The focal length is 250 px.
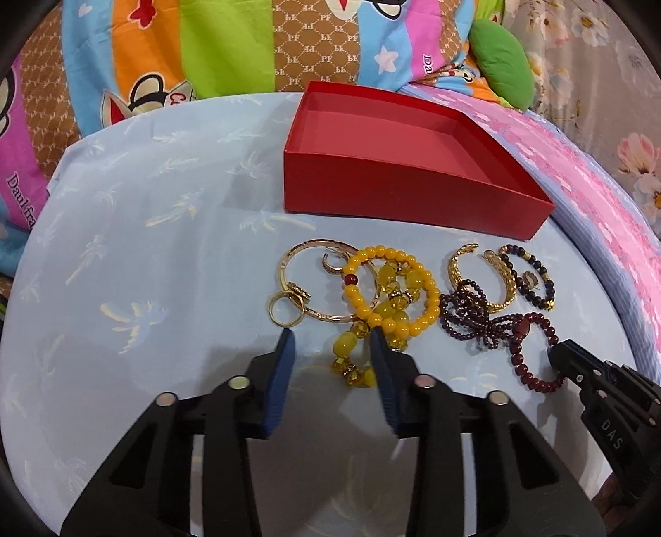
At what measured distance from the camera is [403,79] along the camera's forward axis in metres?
0.38

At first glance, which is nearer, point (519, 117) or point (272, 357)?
point (272, 357)

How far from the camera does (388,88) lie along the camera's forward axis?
15.16 inches

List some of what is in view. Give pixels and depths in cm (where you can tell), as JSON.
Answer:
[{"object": "chunky yellow stone bracelet", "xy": [345, 345]}, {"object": "thin gold bangle", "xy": [314, 243]}, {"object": "round yellow bead bracelet", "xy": [430, 289]}, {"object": "gold ring", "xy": [272, 310]}, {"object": "open red box", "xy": [413, 198], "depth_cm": 16.6}]

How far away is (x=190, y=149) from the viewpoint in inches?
9.27

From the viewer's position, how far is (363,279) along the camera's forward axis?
153mm

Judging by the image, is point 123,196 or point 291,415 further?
point 123,196

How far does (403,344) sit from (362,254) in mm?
61

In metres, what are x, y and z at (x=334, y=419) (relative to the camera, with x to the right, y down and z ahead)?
(0.002, 0.071, 0.104)

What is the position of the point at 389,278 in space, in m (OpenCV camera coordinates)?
(0.036, 0.006, 0.151)

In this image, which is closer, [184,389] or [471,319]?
[184,389]

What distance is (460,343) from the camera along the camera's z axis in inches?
5.21

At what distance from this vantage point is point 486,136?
0.26 metres

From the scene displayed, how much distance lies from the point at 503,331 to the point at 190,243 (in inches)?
8.63

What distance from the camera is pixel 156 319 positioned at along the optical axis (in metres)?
0.12

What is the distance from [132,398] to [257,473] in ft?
0.25

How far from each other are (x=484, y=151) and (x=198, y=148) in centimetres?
35.6

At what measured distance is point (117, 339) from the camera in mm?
108
